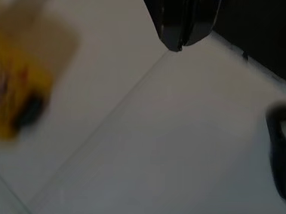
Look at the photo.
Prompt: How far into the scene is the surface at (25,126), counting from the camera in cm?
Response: Estimated at 66.8 cm.

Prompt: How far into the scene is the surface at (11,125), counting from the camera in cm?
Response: Estimated at 64.1 cm.

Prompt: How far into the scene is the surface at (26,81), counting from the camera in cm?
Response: Estimated at 60.8 cm.

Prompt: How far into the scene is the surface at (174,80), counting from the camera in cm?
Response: Estimated at 65.3 cm.

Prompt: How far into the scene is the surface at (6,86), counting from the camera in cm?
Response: Estimated at 55.9 cm.

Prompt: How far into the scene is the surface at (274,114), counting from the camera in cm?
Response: Estimated at 58.4 cm.

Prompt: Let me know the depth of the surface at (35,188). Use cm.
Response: It's about 65.3 cm away.

